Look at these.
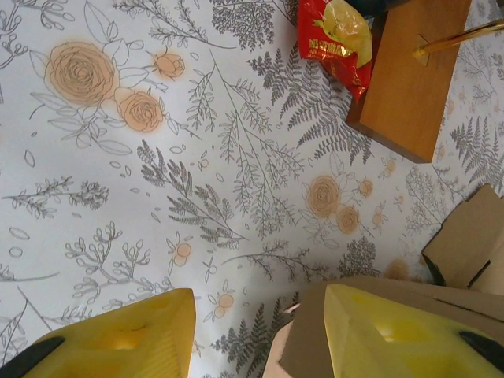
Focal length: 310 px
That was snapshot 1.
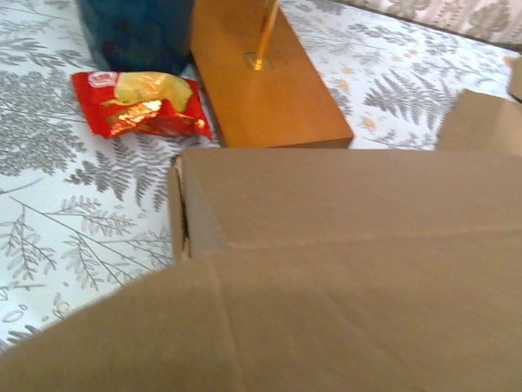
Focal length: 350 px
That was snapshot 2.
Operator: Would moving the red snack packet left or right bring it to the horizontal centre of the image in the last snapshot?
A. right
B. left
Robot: A
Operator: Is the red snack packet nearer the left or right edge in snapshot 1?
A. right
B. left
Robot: A
